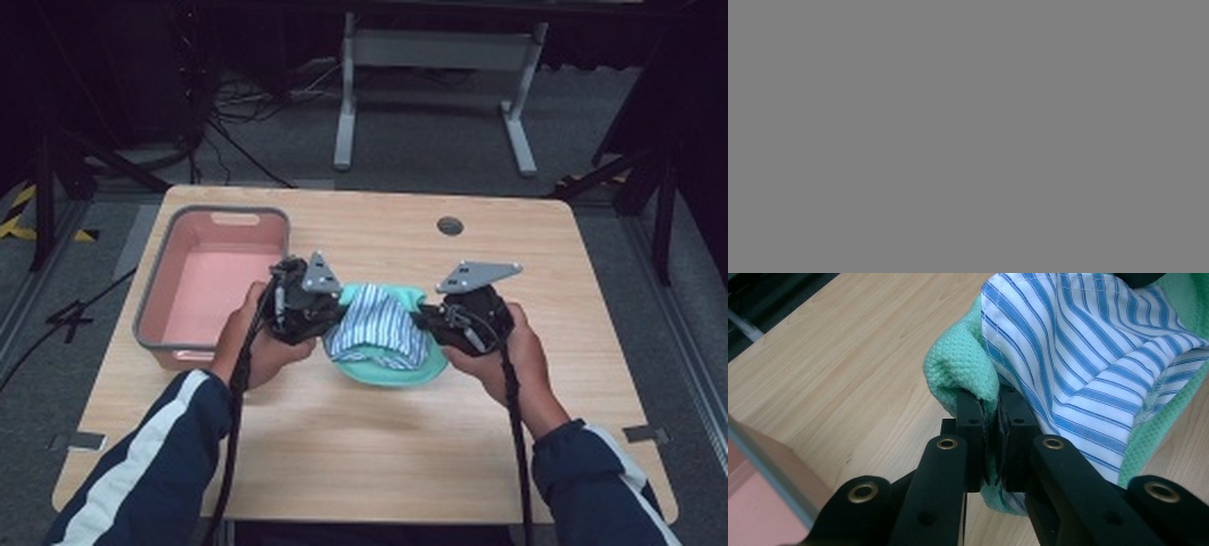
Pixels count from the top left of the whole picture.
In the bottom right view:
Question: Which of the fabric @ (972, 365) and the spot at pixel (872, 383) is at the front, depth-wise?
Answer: fabric @ (972, 365)

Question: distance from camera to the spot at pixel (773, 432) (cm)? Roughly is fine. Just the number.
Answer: 27

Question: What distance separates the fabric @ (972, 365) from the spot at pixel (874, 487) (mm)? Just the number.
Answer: 54

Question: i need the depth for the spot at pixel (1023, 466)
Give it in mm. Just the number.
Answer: 82

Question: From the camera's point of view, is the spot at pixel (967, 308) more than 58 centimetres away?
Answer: nope

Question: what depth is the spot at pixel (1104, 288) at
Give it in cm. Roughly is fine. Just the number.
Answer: 11

